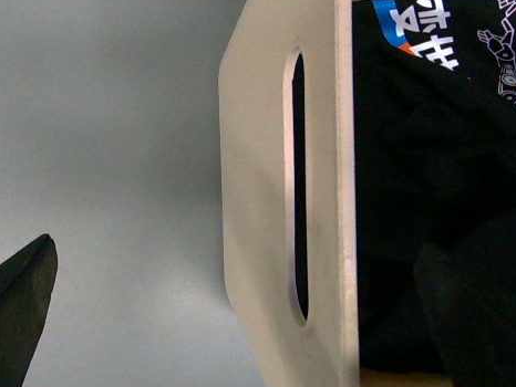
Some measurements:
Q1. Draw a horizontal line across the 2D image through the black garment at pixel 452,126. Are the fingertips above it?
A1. No.

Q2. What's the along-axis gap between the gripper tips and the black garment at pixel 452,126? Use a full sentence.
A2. Moving straight along its axis, the tool tip reaches the level of the black garment at pixel 452,126 after 17 cm.

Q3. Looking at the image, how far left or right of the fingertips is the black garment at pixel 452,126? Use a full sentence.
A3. In the left-right direction, the black garment at pixel 452,126 is displaced from the claw by 15 cm right.

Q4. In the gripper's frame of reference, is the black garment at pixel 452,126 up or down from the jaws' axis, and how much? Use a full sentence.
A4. For the arm to point straight at the black garment at pixel 452,126, its up/down shift in the tool frame is 4 cm down.

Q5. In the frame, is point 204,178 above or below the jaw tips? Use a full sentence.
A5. Point 204,178 appears above the jaw tips in the frame.

